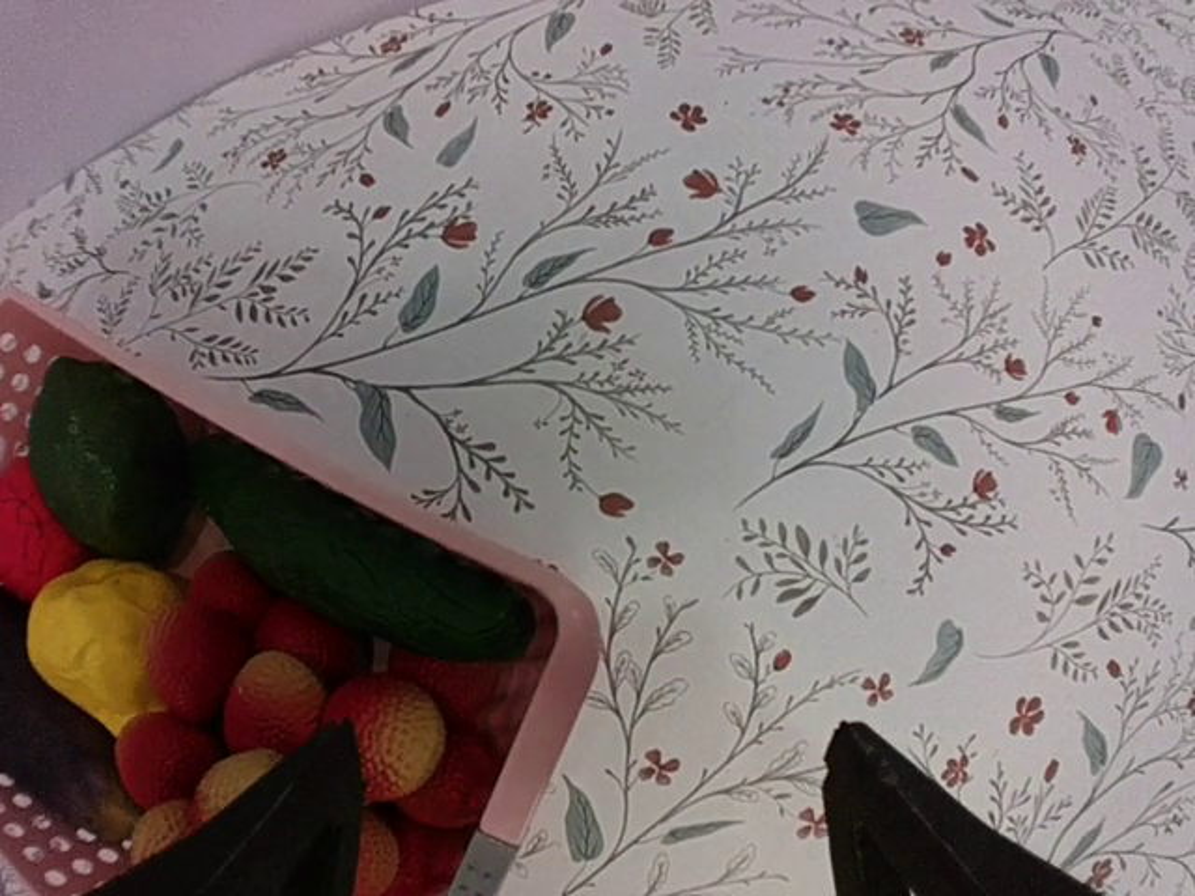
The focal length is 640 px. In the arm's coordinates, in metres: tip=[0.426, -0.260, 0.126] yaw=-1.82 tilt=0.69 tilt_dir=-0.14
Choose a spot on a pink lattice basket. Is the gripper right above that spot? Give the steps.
Pink lattice basket: at (533, 714)
Where the gripper would land: (626, 671)
Error right in the picture ≈ -0.017 m
Error up in the picture ≈ 0.000 m
Picture right, in the arm's axes = (cos(yaw), sin(yaw)) = (cos(-1.82), sin(-1.82)) = (-0.247, -0.969)
Picture up, in the arm's axes = (-sin(yaw), cos(yaw)) = (0.969, -0.247)
Move = error right × picture right + error up × picture up = -0.017 × (-0.247, -0.969) + 0.000 × (0.969, -0.247) = (0.004, 0.016) m
Target = tip + move = (0.426, -0.260) + (0.004, 0.016) = (0.430, -0.244) m
Length of the move = √(0.004² + 0.016²) = 0.016 m
Lined up (within 0.02 m)? 0.016 < 0.02, so yes
